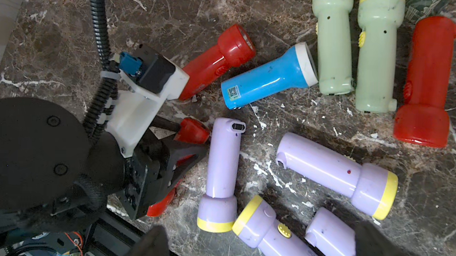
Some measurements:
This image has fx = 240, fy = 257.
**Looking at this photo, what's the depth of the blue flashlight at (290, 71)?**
I'd say 0.267 metres.

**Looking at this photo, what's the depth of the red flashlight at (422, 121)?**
I'd say 0.226 metres.

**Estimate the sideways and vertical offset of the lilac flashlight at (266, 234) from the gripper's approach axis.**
It's 0.004 metres to the right and 0.147 metres down.

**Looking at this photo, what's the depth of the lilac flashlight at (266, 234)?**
I'd say 0.257 metres.

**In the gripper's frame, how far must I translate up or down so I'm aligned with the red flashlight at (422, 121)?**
The up/down offset of the red flashlight at (422, 121) from the tool axis, in gripper coordinates, is 0.030 metres down.

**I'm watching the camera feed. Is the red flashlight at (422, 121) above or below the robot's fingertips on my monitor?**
The red flashlight at (422, 121) appears above the robot's fingertips in the picture.

